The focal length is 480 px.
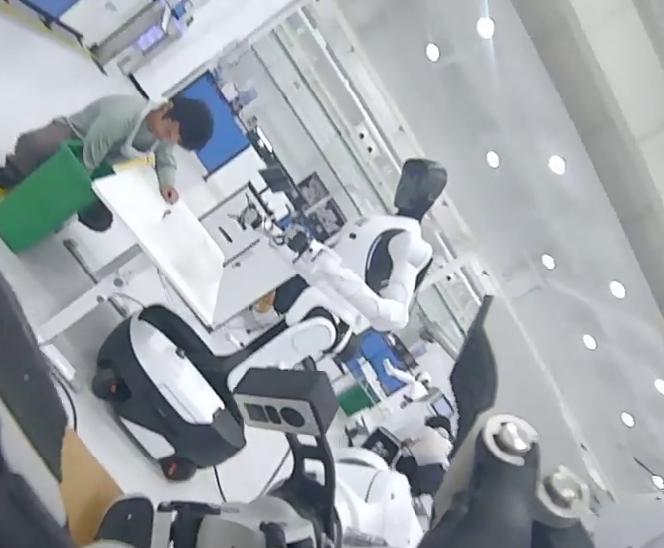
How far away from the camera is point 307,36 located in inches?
243.54

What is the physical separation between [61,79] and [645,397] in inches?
303.95

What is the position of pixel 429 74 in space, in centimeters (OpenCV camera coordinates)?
(120.1, -248.6, 619.9)

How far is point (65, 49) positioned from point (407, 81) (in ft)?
13.457

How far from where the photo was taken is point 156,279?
9.636 ft

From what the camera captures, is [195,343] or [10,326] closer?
[10,326]

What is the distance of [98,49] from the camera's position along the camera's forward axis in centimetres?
527.4

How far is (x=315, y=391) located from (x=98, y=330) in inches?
79.07

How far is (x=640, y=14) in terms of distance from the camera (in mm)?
4610

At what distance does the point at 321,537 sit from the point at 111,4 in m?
5.834

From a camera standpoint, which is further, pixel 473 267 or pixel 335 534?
pixel 473 267

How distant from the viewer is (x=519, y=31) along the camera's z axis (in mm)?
5390

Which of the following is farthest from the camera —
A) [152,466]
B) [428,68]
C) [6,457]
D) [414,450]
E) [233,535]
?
[428,68]

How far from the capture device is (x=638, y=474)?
23.688ft

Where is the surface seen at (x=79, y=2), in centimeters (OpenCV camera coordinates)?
(-246.4, -271.1, 426.7)

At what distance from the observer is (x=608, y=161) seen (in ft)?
18.546

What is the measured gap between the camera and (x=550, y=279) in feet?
22.153

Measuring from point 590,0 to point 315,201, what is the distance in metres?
3.510

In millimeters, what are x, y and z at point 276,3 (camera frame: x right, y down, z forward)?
(-593, -3002, 5202)

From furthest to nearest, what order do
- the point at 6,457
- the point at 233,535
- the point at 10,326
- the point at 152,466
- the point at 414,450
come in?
the point at 414,450, the point at 152,466, the point at 233,535, the point at 10,326, the point at 6,457

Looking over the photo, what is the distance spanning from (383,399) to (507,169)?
3267 mm

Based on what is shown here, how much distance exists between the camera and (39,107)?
2.900 meters

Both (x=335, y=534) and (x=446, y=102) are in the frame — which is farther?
(x=446, y=102)
